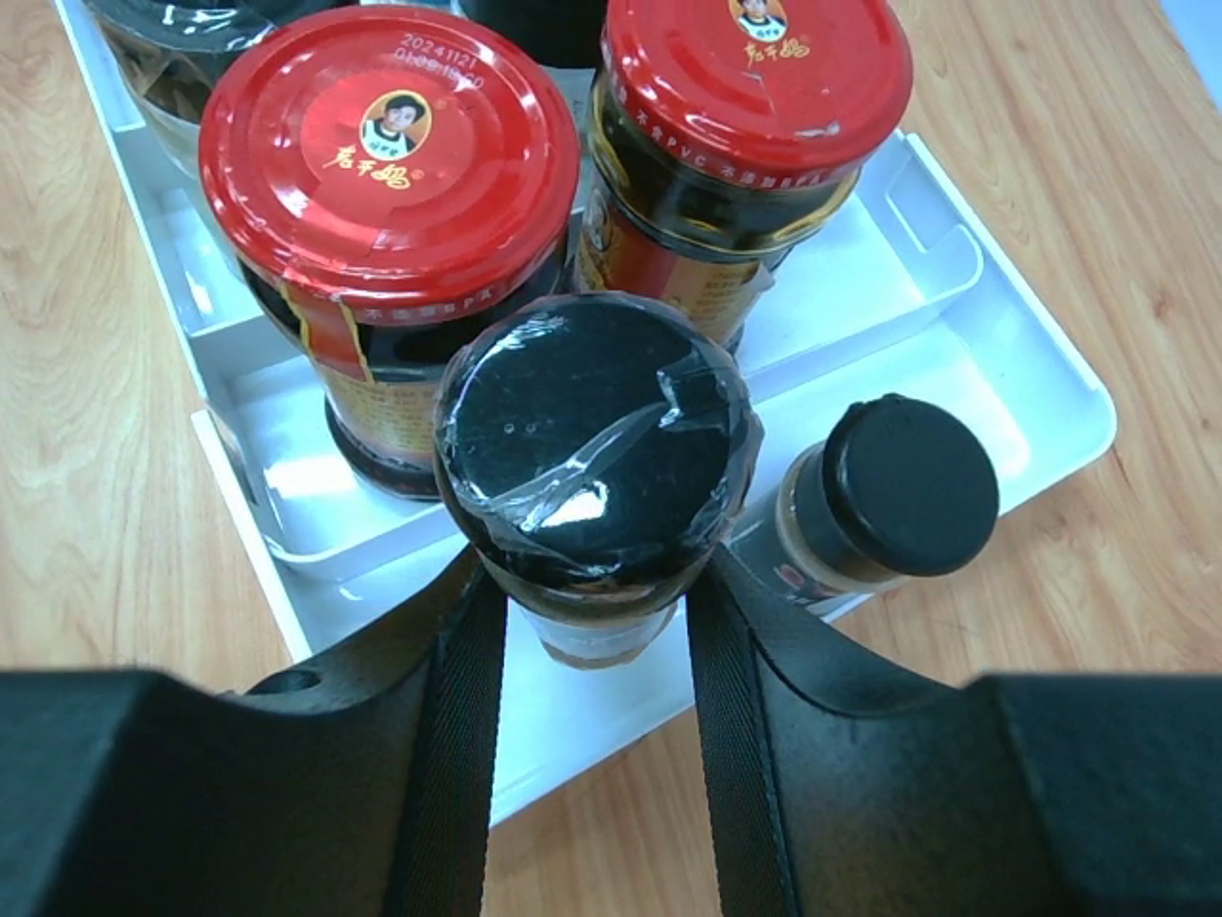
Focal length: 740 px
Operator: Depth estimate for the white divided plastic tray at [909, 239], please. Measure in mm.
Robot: 298 mm
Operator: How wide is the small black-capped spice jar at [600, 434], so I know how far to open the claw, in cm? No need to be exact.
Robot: 4 cm
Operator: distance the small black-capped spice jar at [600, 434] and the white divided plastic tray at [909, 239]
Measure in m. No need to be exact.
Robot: 0.26 m
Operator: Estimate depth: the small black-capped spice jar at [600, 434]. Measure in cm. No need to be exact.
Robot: 9 cm
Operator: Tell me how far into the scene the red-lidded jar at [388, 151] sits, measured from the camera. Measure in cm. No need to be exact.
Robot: 13 cm
